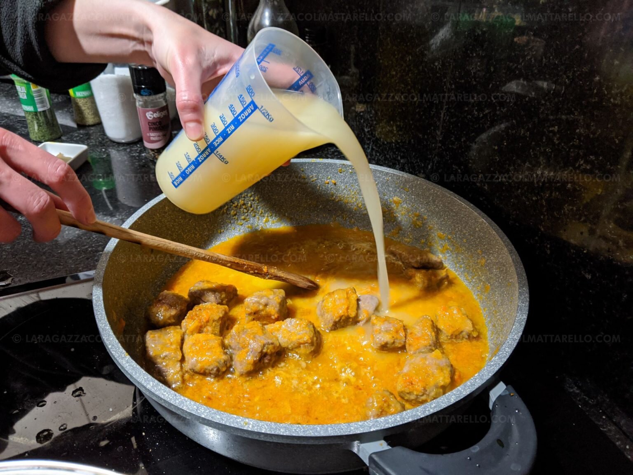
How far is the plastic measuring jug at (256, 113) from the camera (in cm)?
39.3
